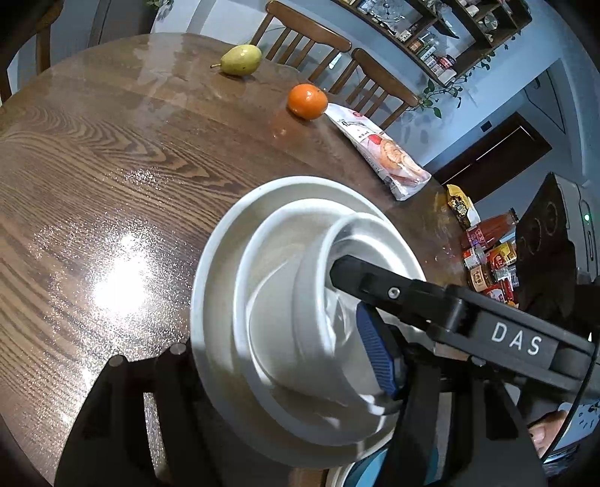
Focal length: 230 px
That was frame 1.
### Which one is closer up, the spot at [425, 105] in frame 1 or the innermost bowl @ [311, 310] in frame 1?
innermost bowl @ [311, 310] in frame 1

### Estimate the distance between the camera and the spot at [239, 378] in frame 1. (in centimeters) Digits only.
7.3

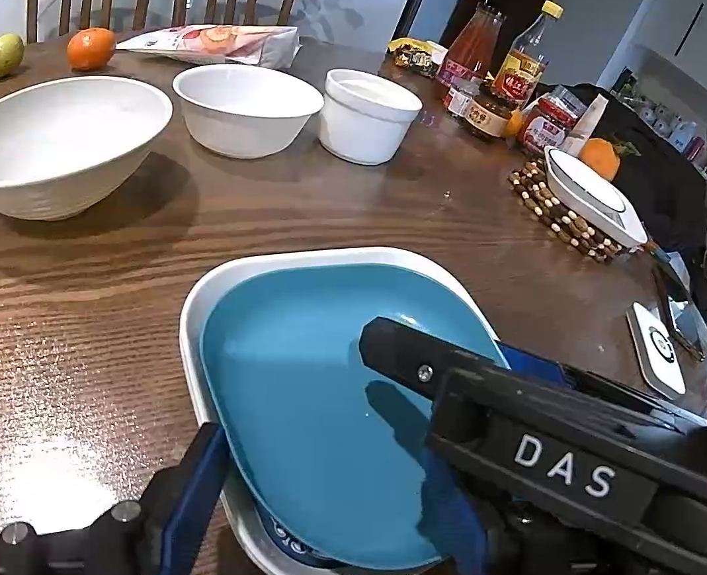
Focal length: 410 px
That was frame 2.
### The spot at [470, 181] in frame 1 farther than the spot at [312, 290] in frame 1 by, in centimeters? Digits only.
247.4

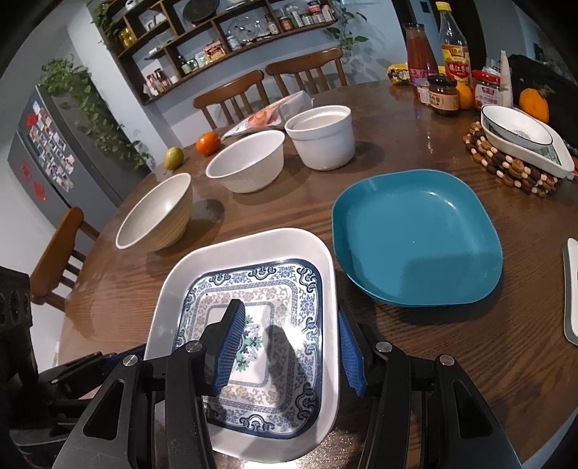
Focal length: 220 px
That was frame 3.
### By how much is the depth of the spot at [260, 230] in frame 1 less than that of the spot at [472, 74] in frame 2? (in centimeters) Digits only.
44.9

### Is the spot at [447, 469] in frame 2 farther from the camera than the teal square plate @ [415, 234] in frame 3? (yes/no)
no

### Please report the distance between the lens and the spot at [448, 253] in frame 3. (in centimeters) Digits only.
13.4

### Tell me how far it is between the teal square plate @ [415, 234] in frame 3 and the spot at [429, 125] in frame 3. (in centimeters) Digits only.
24.1

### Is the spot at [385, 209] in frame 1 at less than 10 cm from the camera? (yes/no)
no

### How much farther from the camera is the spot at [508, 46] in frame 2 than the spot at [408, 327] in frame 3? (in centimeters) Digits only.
252.4

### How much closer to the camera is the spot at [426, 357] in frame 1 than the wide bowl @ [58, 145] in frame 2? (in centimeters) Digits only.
13.2

